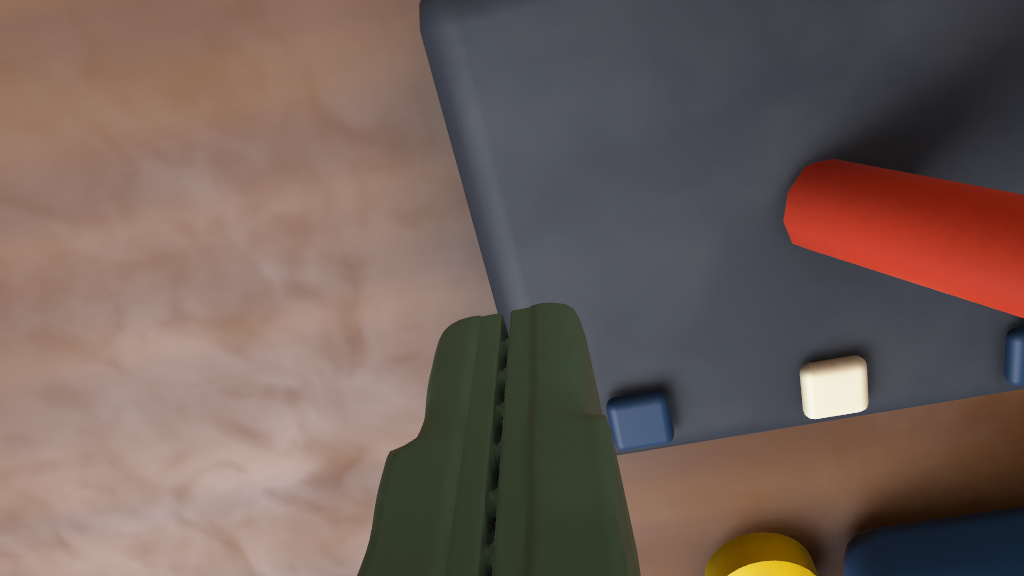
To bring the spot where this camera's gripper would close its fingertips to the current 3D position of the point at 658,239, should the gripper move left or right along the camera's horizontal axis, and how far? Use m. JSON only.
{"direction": "right", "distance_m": 0.036}

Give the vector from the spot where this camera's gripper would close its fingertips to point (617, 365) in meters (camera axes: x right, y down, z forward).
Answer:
(0.028, 0.017, 0.078)

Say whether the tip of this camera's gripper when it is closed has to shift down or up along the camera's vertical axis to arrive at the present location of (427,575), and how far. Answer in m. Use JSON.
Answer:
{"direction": "down", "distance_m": 0.023}

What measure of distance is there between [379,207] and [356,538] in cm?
14.7

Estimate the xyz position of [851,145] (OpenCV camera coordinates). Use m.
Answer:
(0.084, -0.035, 0.193)

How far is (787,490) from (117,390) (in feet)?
0.850

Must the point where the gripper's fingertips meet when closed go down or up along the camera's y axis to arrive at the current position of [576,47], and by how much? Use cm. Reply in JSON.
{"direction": "up", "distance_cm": 6.2}

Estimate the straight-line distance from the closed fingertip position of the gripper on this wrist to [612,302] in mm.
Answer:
73

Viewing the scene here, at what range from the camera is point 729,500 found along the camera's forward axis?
308 mm

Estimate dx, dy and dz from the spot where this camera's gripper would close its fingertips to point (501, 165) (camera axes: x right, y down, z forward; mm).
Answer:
(-5, -36, 53)

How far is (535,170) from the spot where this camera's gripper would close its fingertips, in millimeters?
63

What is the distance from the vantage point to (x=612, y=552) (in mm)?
74

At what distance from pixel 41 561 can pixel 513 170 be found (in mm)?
285

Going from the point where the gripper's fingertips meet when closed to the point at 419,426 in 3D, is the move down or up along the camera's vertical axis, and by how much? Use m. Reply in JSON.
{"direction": "down", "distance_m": 0.048}

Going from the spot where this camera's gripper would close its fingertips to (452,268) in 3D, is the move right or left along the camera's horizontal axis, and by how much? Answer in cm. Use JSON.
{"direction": "left", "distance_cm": 2.2}

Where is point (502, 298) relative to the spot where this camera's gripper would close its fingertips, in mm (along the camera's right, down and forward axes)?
(-5, -2, 74)

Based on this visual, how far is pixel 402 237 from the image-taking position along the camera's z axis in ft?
0.863

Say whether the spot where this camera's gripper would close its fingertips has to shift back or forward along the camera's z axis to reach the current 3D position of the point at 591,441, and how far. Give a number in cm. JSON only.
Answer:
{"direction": "back", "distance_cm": 5.7}

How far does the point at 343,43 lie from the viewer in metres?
0.235

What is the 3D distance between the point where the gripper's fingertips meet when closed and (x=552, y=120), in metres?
0.066
